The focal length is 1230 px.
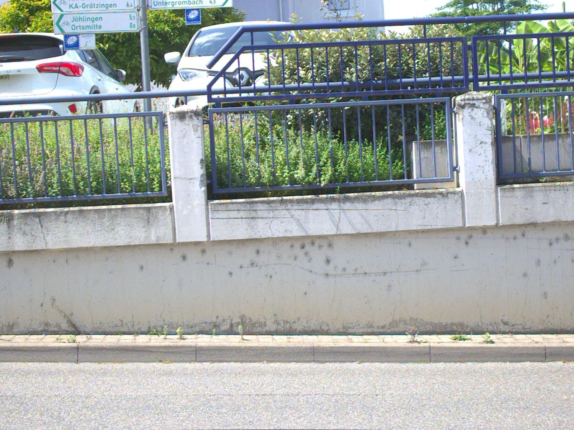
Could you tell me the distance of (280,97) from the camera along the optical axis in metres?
10.8

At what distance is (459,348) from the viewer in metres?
10.6

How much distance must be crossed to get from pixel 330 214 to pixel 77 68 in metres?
4.09

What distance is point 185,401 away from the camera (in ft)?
28.6

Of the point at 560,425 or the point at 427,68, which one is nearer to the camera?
the point at 560,425

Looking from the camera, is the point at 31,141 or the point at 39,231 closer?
the point at 39,231

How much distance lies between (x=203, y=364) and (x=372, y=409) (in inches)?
89.8

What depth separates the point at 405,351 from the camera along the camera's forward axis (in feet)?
34.5

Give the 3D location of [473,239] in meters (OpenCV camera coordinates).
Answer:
(1.66, 0.22, 10.97)

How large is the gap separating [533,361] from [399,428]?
10.2 ft

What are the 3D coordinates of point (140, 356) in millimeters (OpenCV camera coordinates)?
(-1241, 1193, 10429)

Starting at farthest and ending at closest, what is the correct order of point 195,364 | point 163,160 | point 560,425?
point 163,160 > point 195,364 > point 560,425

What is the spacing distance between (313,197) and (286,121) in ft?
4.46

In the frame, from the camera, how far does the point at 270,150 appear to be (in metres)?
11.9

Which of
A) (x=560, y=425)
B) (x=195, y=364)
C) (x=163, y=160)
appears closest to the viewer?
(x=560, y=425)

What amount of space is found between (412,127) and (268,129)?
1.65m

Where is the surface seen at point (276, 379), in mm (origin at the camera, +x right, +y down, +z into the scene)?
(-84, 1289, 9678)

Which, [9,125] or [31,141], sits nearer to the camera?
[9,125]

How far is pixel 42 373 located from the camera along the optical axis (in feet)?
32.9

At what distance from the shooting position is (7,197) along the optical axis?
10951 millimetres

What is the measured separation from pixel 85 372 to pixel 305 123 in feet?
11.3

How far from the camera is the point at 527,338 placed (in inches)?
432

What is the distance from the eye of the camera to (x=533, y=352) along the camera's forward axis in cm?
1056
